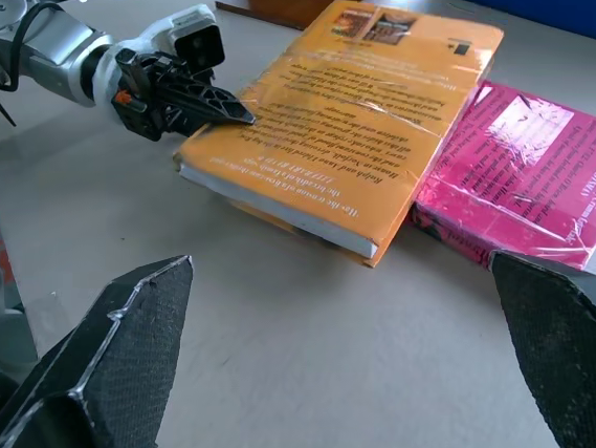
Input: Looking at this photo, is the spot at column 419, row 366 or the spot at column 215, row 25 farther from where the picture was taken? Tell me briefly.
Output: The spot at column 215, row 25, by depth.
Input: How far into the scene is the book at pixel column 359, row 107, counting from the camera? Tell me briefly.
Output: The depth is 10.6 inches.
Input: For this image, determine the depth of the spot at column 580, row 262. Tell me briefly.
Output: The depth is 8.4 inches.
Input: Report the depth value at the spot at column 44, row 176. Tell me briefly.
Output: Around 13.4 inches.
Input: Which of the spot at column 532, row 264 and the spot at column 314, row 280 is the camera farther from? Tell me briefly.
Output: The spot at column 314, row 280, it's more distant.
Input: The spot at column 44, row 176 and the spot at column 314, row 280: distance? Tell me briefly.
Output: Best guess: 9.8 inches.
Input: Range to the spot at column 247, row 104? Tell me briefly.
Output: Roughly 11.4 inches from the viewpoint.
